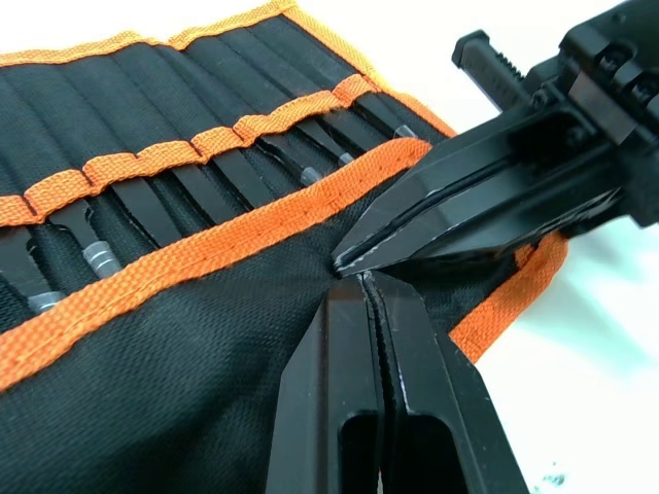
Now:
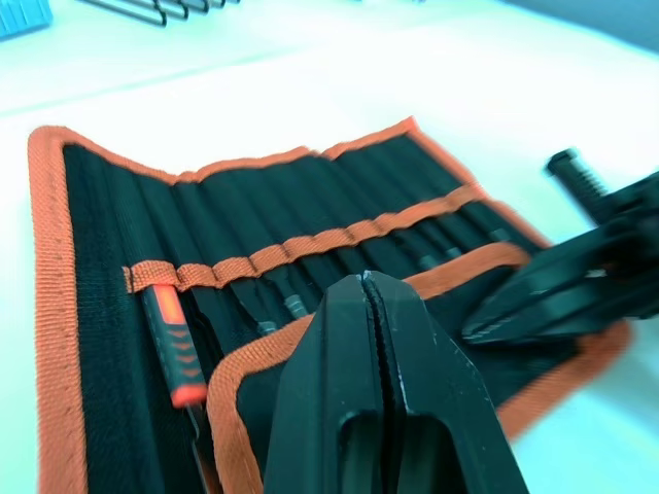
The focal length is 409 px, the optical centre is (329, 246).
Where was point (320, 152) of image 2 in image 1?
[160, 40]
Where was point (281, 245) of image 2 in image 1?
[79, 170]
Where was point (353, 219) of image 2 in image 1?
[203, 126]
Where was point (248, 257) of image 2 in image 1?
[21, 193]
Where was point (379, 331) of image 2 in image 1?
on the gripper
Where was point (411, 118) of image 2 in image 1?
out of view
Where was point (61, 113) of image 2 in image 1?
out of view
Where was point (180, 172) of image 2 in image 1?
out of view
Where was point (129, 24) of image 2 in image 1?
out of view
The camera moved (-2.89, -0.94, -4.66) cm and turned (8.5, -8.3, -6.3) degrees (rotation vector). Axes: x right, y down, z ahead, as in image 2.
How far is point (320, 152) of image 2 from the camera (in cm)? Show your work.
Same point in image 1: (160, 40)
Lens distortion: small
Corrected for the turn = (160, 40) rotated by (-8.5, 8.3, 6.3) degrees = (251, 106)
Shift in x = 251 - 320 = -69 px
Pixels from centre = 251 - 329 = -78 px
Depth = (focal length × move right - pixels from centre × move ahead) / shift = (409 × (-2.89) - (-78) × (-4.66)) / (-69) = (-1182.01 - 363.48) / (-69) = -1545.49 / (-69) = 22.4 cm
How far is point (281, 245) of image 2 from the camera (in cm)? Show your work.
Same point in image 1: (79, 170)
Lens distortion: small
Corrected for the turn = (79, 170) rotated by (-8.5, 8.3, 6.3) degrees = (164, 213)
Shift in x = 164 - 281 = -117 px
Pixels from centre = 164 - 329 = -165 px
Depth = (focal length × move right - pixels from centre × move ahead) / shift = (409 × (-2.89) - (-165) × (-4.66)) / (-117) = (-1182.01 - 768.9) / (-117) = -1950.91 / (-117) = 16.7 cm
